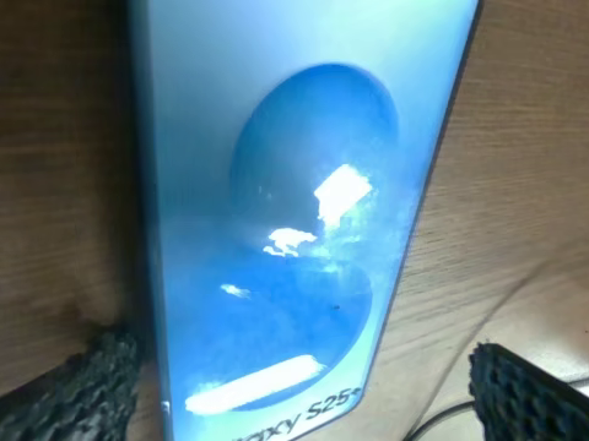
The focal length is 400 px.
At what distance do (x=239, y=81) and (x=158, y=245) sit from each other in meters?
0.04

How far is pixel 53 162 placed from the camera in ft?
0.24

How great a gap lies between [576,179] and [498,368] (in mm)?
136

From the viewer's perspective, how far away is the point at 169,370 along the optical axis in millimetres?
98

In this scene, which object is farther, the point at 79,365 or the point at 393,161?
the point at 393,161

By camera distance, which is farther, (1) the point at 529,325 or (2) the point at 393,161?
(1) the point at 529,325

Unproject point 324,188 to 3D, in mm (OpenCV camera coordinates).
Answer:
(7, -8, 93)

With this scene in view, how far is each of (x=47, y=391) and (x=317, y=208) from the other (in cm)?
6.3

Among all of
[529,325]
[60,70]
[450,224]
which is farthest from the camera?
[529,325]

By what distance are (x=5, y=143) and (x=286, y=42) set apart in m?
0.05

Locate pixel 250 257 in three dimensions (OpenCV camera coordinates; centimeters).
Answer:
(-1.0, 0.9, 9.3)

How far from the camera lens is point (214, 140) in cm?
7.6

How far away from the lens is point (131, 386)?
0.10 m

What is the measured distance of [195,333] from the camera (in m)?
0.10

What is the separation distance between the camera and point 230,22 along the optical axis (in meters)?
0.07

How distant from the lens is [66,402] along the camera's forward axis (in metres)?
0.07

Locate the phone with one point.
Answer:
(286, 210)

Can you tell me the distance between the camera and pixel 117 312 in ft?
0.31
